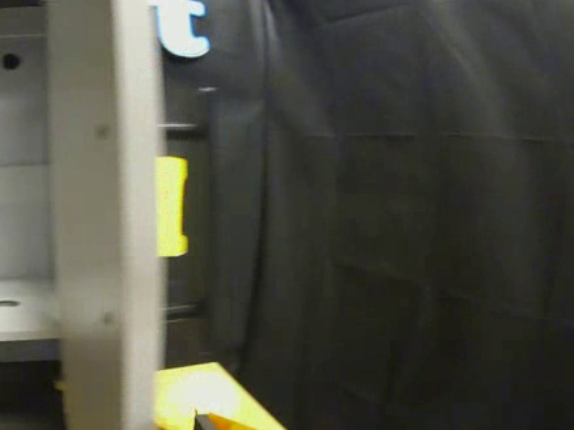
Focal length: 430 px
- viewer distance to point [309, 231] (inches): 45.9
- straight-line distance point [309, 231] to point [280, 92] (inches): 18.4
- point [318, 380] camera range (inches): 43.4
- Distance (point [267, 302], point [318, 380]) (inches): 12.2
- point [429, 374] z distance from camera (inches): 34.4
- estimated depth of point [293, 414] (inches): 45.1
- sensor-to-point [4, 62] distance (inches): 23.0
